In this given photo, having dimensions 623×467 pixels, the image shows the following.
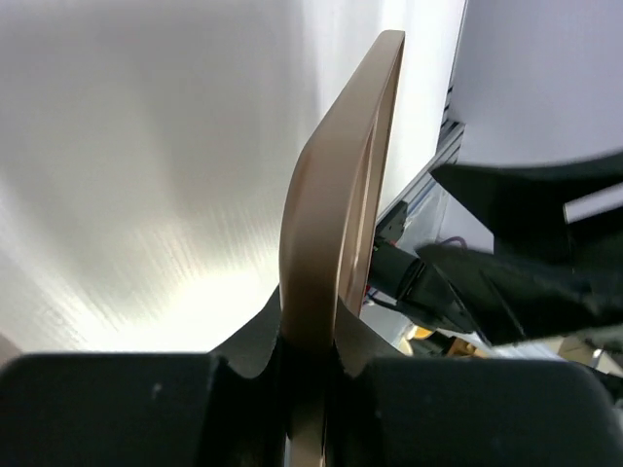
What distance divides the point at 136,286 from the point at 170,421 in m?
0.220

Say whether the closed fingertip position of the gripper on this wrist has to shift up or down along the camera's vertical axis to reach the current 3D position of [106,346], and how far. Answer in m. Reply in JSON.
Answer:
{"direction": "down", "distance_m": 0.049}

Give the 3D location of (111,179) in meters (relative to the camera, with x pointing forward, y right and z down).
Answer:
(0.186, -0.099, -0.028)

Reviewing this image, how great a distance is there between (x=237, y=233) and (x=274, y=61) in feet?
0.396

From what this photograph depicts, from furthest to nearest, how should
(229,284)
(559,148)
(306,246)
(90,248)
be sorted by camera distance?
(559,148) → (229,284) → (90,248) → (306,246)

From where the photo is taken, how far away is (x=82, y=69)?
155 mm

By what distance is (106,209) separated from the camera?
19.1 centimetres

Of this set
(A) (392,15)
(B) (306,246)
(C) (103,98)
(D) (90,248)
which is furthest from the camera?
(A) (392,15)

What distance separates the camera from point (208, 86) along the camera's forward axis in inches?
8.19

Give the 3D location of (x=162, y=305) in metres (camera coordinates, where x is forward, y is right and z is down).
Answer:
(0.253, -0.100, 0.046)

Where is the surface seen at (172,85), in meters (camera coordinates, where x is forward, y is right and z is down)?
(0.191, -0.070, -0.076)

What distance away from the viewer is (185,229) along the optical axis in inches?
9.47

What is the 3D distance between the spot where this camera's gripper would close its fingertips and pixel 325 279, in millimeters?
77

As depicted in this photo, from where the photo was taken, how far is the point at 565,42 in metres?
0.494

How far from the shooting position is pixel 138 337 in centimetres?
24.8

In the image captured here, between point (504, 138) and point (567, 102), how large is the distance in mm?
105

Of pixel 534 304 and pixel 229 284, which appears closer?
pixel 534 304

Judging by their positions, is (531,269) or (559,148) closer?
(531,269)

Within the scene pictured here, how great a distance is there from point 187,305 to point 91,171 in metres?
0.126

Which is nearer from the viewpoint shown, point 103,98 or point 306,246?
point 306,246

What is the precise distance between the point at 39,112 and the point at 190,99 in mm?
72

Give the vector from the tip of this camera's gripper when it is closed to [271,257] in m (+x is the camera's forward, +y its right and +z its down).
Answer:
(0.189, -0.033, 0.001)

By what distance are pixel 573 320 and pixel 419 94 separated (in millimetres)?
321

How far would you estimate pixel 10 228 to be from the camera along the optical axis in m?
0.159

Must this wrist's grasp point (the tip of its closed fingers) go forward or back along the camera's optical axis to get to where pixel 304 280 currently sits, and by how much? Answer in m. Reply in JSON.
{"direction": "back", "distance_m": 0.076}

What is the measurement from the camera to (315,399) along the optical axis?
82 mm

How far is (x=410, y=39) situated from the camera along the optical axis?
37.0 centimetres
